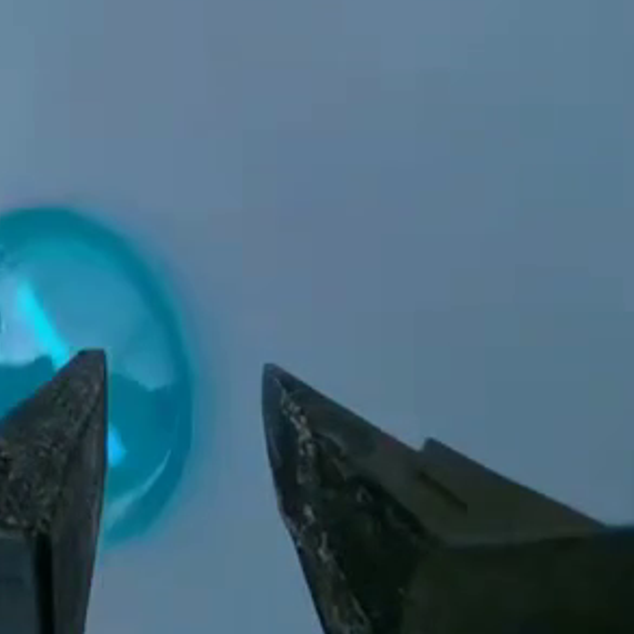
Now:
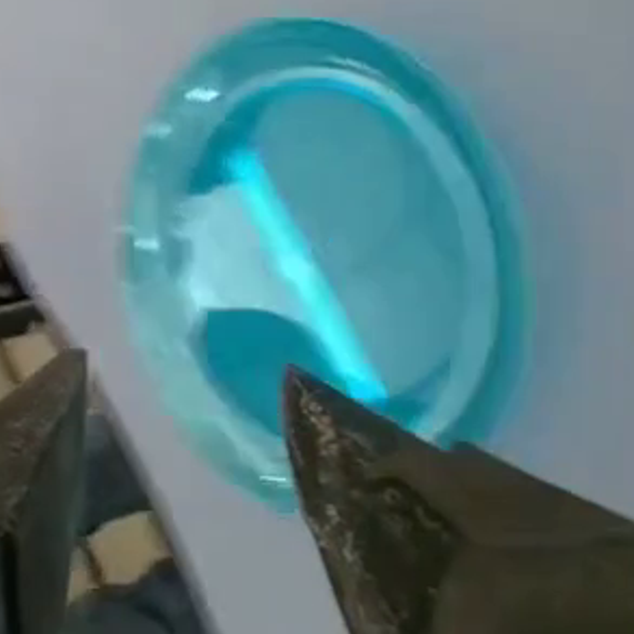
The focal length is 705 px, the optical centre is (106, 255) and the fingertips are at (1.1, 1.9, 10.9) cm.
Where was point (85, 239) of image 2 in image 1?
out of view
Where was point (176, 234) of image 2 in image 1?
out of view
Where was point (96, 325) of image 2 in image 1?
out of view
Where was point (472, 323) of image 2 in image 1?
[166, 423]
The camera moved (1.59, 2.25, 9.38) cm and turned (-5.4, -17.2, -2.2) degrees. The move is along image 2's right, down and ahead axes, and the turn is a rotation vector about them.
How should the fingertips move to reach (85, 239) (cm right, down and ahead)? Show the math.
Match in image 1: out of view, so can't triangulate
Depth by eye ≈ 33.1 cm
Right of the camera = (x − centre x) × depth ÷ focal length = (85 − 106) × 33.1 ÷ 705 = -1.0 cm
Down from the camera = (y − centre y) × depth ÷ focal length = (239 − 255) × 33.1 ÷ 705 = -0.8 cm
From the fingertips = (right, down, depth) − fingertips = (-1.0, -0.8, 33.1) − (1.1, 1.9, 10.9) = (-2.1, -2.7, 22.2) cm
Would closing now pinch that exact spot? no
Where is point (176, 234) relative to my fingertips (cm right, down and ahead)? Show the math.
Match in image 1: out of view, so can't triangulate
Depth by eye ≈ 27.3 cm
Right of the camera = (x − centre x) × depth ÷ focal length = (176 − 106) × 27.3 ÷ 705 = 2.7 cm
Down from the camera = (y − centre y) × depth ÷ focal length = (234 − 255) × 27.3 ÷ 705 = -0.8 cm
From the fingertips = (right, down, depth) − fingertips = (2.7, -0.8, 27.3) − (1.1, 1.9, 10.9) = (1.6, -2.7, 16.4) cm
Would closing now pinch that exact spot? no
